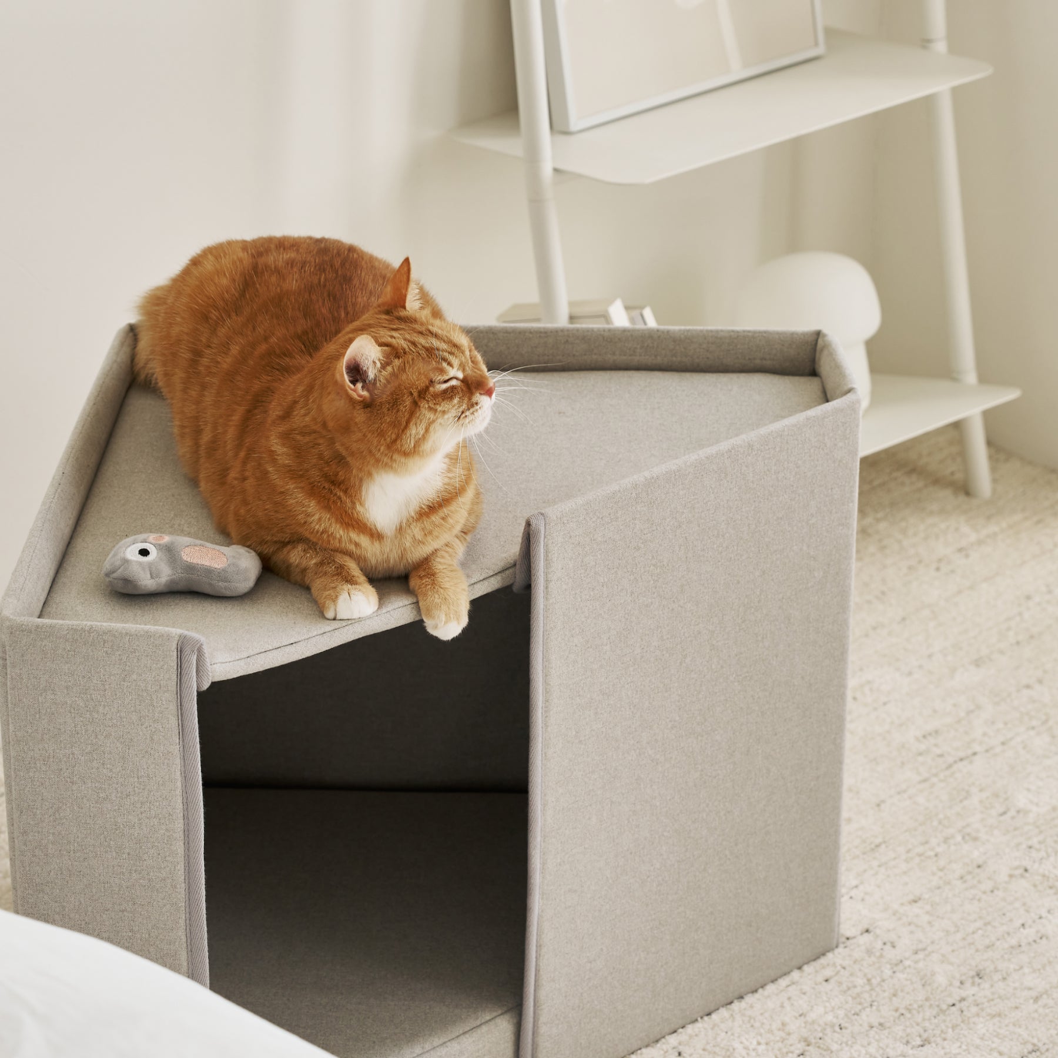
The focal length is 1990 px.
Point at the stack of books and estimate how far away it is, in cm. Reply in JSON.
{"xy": [585, 314], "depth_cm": 217.8}
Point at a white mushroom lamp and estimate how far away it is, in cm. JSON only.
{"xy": [816, 304], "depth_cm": 242.7}
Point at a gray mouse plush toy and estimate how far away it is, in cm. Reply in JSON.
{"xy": [179, 566], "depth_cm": 153.2}
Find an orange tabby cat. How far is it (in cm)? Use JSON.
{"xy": [325, 415], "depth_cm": 153.2}
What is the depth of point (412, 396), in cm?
150.6
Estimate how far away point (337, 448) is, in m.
1.54
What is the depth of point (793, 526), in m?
1.69
